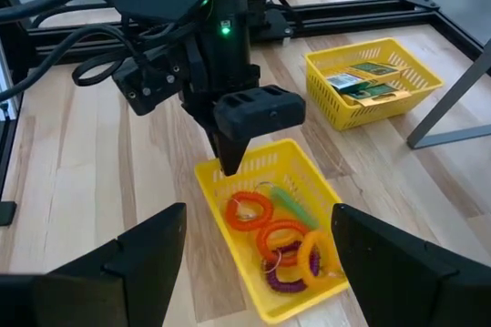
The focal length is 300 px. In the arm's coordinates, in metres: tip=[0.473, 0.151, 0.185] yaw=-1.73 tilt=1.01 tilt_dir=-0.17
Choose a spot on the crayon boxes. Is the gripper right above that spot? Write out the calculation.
Crayon boxes: pixel (363, 81)
Where the gripper would land: (240, 317)
Error right in the image ≈ 0.160 m
Error up in the image ≈ 0.262 m
Image right, in the arm's axes = (cos(yaw), sin(yaw)) = (cos(-1.73), sin(-1.73)) = (-0.159, -0.987)
Image up, in the arm's axes = (-sin(yaw), cos(yaw)) = (0.987, -0.159)
Move = error right × image right + error up × image up = 0.160 × (-0.159, -0.987) + 0.262 × (0.987, -0.159) = (0.233, -0.200) m
Goal = tip + move = (0.473, 0.151) + (0.233, -0.200) = (0.706, -0.049) m
Length of the move = √(0.233² + (-0.200)²) = 0.307 m
Lined up (within 0.02 m)? 0.307 ≥ 0.02, so no
